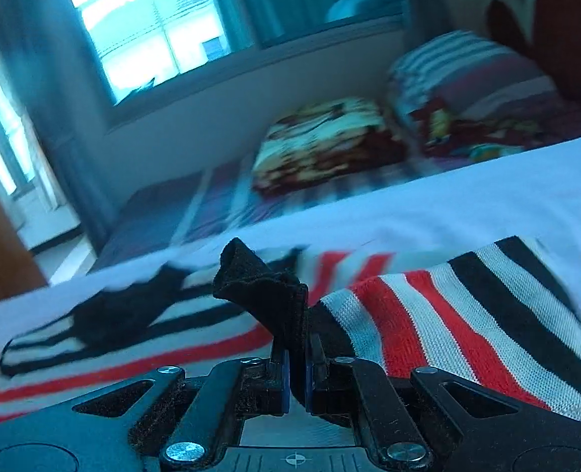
Am I right that the sleeve at column 463, row 333 is closer to the camera than the spot at column 33, row 58, or not?
Yes.

Tell me the distance from the viewpoint to the spot at column 391, row 2.
About 1.54 m.

In terms of distance from the camera, does the spot at column 455, row 120 exceed the spot at column 251, row 429?
Yes.

